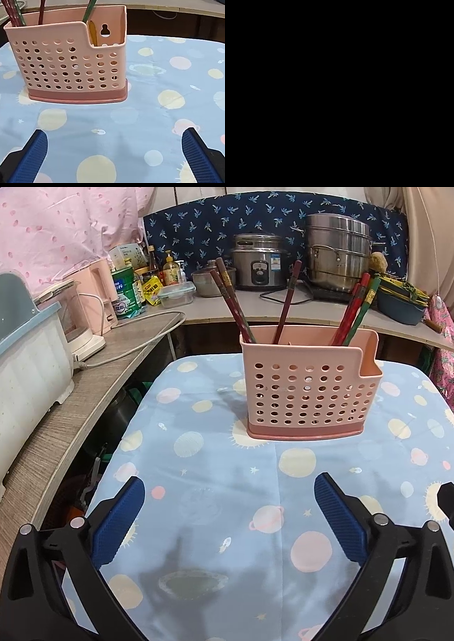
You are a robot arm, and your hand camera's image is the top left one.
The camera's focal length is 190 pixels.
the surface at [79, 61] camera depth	0.280 metres.
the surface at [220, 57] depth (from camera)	0.413 metres.
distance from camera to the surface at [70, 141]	0.279 metres.
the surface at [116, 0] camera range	0.631 metres.
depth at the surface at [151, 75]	0.377 metres.
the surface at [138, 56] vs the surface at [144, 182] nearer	The surface at [144, 182].
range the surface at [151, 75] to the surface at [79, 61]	0.158 metres.
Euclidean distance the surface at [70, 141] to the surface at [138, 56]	0.245 metres.
